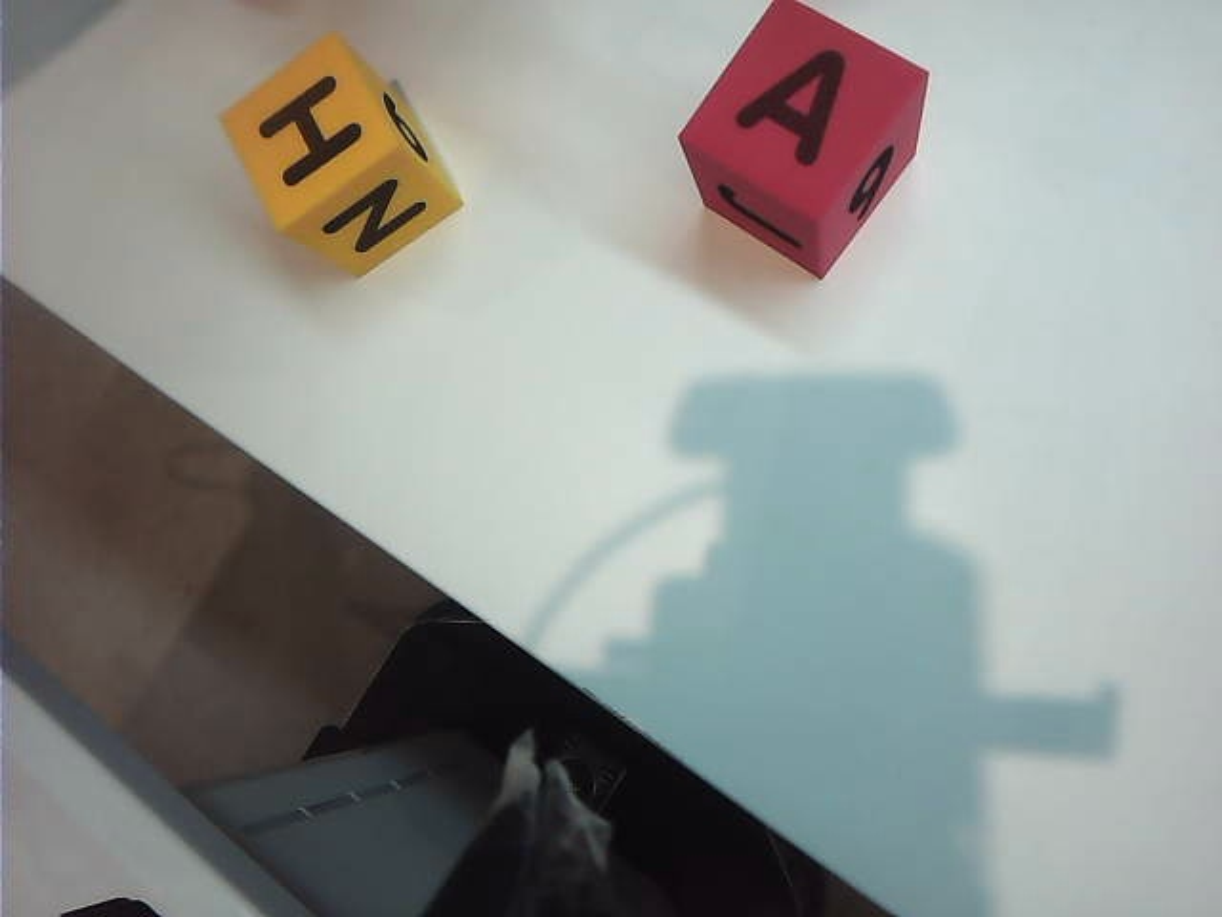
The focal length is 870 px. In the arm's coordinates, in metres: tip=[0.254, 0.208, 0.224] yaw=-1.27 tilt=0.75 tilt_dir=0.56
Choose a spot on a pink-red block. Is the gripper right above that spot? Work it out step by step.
Pink-red block: at (804, 132)
Going straight down, the gripper lands at: (742, 668)
Gap right in the image ≈ 0.025 m
Gap up in the image ≈ 0.151 m
Image right, in the arm's axes = (cos(yaw), sin(yaw)) = (cos(-1.27), sin(-1.27)) = (0.296, -0.955)
Image up, in the arm's axes = (-sin(yaw), cos(yaw)) = (0.955, 0.296)
Move = gap right × image right + gap up × image up = 0.025 × (0.296, -0.955) + 0.151 × (0.955, 0.296) = (0.152, 0.021) m
Goal = tip + move = (0.254, 0.208) + (0.152, 0.021) = (0.406, 0.229) m
Distance to move = √(0.152² + 0.021²) = 0.153 m
Lined up (within 0.02 m)? 0.153 ≥ 0.02, so no
